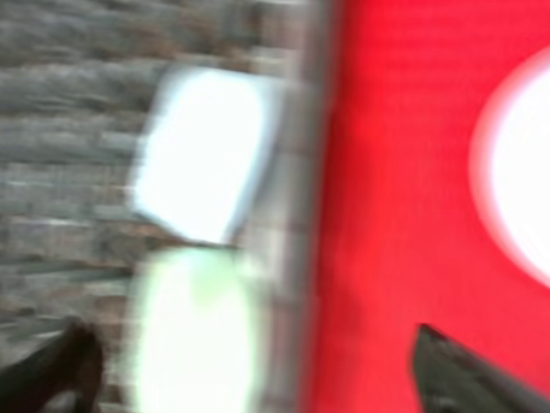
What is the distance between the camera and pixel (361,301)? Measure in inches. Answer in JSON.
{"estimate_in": 11.8}
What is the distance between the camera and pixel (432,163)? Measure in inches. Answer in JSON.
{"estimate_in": 11.7}
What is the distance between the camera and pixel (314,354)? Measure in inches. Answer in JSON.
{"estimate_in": 11.9}
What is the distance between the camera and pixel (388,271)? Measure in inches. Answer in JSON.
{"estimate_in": 11.7}
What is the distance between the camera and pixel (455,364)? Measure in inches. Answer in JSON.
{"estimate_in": 3.0}
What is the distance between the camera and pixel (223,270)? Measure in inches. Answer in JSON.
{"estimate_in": 8.4}
